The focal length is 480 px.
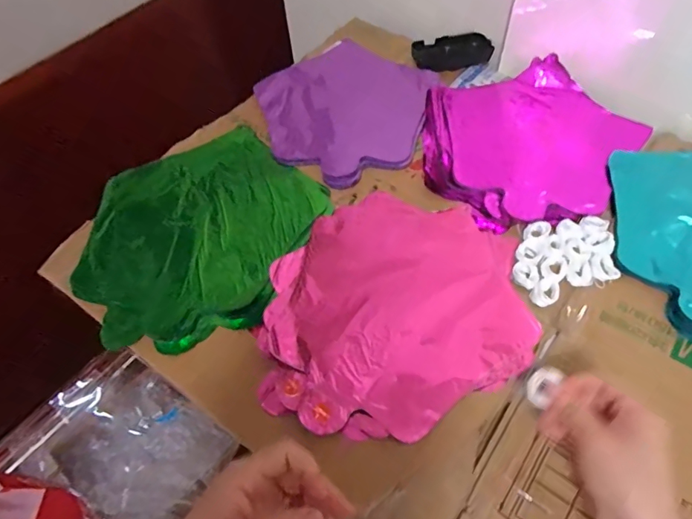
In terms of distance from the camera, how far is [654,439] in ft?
0.990

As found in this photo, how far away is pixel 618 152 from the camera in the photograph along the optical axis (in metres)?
0.551

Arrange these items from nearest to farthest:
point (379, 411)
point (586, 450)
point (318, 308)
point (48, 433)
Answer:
point (586, 450) < point (379, 411) < point (318, 308) < point (48, 433)

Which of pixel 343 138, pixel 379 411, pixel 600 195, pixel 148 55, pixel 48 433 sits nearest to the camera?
pixel 379 411

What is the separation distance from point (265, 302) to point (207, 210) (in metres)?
0.142

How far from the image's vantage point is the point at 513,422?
40.2 cm

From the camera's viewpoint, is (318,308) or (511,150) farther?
(511,150)

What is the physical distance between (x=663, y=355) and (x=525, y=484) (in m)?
0.177

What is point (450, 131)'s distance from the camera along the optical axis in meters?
0.589

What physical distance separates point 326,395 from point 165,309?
0.184 meters

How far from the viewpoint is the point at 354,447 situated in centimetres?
40.8

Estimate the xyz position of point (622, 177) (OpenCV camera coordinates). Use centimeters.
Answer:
(30.9, -9.2, 53.4)

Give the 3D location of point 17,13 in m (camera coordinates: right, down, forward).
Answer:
(-0.533, -0.399, 0.792)

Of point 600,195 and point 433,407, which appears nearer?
point 433,407

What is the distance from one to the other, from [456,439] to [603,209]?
296 mm

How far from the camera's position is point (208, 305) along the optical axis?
0.468 m

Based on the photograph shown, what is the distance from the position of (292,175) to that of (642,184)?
0.395m

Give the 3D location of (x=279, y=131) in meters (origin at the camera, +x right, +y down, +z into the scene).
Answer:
(-0.084, -0.159, 0.604)

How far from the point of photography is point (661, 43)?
1.972ft

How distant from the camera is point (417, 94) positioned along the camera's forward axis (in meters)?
0.636

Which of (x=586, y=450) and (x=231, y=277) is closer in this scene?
(x=586, y=450)

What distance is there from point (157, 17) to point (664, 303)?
2.922ft

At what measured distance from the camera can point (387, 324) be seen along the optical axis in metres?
0.442
